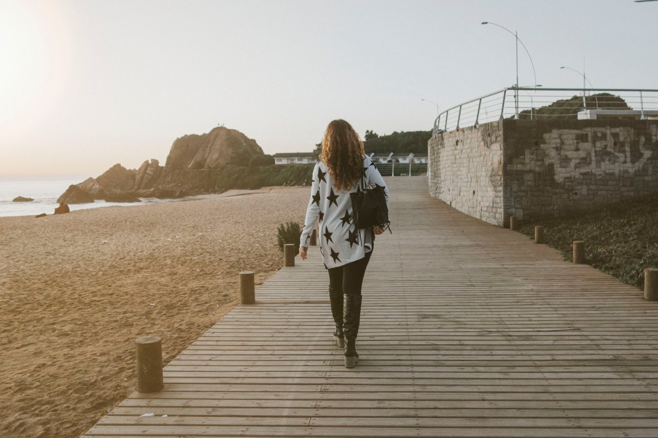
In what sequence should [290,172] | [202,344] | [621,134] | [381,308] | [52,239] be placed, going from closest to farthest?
[202,344] < [381,308] < [621,134] < [52,239] < [290,172]

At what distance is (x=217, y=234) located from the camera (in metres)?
18.4

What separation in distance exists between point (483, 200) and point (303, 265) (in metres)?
8.12

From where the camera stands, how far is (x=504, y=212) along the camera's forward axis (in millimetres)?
14297

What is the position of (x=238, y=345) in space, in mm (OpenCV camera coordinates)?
(-848, 1188, 4902)

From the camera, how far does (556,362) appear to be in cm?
429

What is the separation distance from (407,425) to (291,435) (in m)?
0.71

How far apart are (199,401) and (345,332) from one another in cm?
123

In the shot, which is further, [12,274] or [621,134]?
[621,134]

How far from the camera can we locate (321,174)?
13.3ft

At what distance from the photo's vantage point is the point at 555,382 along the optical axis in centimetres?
386

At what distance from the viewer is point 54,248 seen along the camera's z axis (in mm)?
15922

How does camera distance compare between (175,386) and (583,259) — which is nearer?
(175,386)

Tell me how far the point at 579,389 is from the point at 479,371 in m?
0.71

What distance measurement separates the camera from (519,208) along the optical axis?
14.3 metres

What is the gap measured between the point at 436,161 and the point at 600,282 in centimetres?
1519

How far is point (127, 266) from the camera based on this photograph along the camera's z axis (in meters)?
12.6

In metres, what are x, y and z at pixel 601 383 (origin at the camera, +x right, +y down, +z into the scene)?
(1.99, 1.21, 3.81)

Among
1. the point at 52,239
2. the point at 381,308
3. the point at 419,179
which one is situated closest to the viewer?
the point at 381,308

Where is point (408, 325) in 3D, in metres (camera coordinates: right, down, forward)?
(0.84, 1.12, 5.48)

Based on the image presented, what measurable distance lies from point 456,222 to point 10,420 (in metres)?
13.5

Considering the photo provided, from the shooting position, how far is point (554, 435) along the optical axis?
120 inches

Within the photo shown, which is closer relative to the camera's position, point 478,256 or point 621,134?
point 478,256
